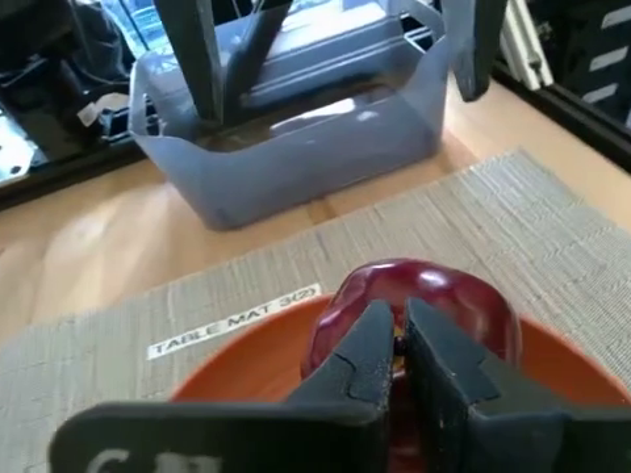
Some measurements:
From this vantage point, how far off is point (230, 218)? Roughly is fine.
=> Along the camera's viewing axis, point (230, 218) is 11 inches out.
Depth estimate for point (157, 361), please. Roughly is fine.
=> Point (157, 361) lies at roughly 9 inches from the camera.
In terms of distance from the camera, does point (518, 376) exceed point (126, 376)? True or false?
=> false
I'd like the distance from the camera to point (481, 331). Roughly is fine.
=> Seen from the camera, point (481, 331) lies at a depth of 4 inches.
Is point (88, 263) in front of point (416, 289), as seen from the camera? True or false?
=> false
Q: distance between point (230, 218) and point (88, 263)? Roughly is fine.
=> As the crow flies, point (230, 218) to point (88, 263) is 4 inches.
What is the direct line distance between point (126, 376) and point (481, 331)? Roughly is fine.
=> Going straight from point (126, 376) to point (481, 331) covers 8 inches.
